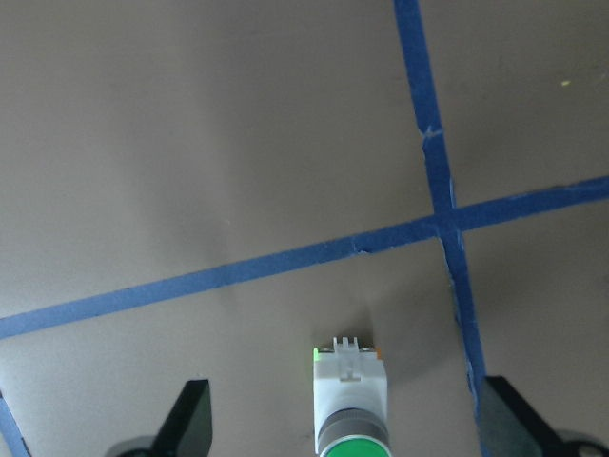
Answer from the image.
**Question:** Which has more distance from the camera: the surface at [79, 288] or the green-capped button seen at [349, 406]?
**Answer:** surface at [79, 288]

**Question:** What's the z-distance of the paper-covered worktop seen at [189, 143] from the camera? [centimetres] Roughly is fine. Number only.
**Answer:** 19

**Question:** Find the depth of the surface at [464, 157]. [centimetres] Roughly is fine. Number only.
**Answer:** 19

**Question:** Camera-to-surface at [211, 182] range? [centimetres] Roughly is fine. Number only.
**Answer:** 19

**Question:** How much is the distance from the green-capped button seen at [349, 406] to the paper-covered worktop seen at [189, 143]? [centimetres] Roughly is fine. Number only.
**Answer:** 13

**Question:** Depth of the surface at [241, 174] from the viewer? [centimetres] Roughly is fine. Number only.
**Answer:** 19

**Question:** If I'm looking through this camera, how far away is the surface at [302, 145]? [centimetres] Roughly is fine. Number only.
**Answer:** 19

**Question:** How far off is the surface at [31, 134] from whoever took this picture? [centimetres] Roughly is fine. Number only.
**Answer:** 19

